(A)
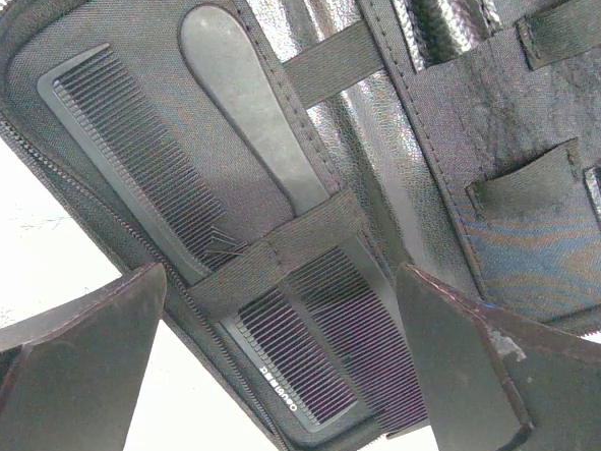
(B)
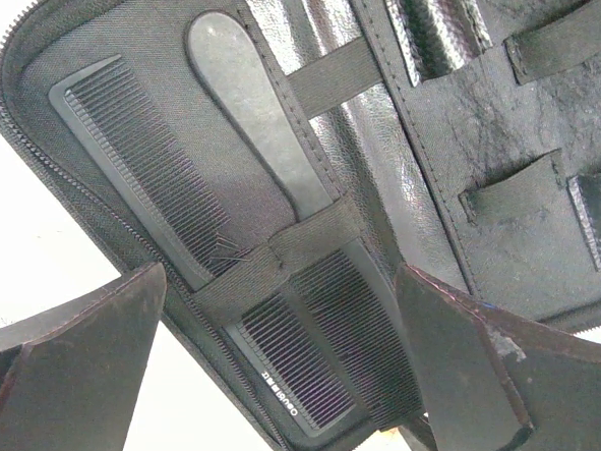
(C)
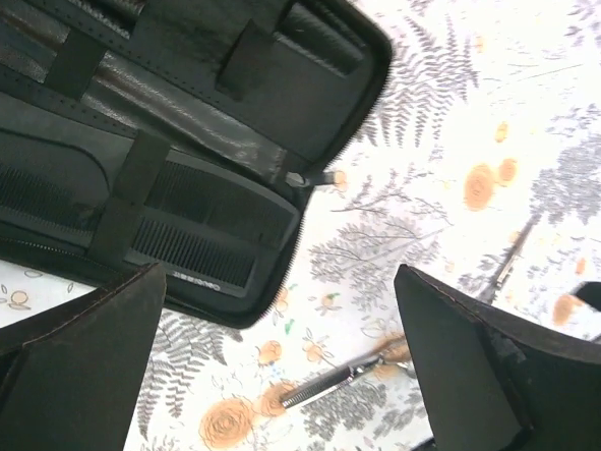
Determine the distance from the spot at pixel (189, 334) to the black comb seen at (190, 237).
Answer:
About 0.066 m
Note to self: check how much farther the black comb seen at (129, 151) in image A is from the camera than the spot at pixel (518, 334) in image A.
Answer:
About 0.051 m
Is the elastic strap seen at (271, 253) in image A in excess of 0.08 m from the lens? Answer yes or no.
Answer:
Yes
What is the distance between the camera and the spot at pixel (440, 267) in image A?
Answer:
About 0.176 m
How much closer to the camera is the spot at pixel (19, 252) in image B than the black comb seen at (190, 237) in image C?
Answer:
0.100 m
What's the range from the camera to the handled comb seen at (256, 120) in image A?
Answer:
About 0.138 m
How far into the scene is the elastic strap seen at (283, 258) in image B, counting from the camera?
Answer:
About 0.160 m
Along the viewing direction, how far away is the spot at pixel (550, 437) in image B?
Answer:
About 0.068 m
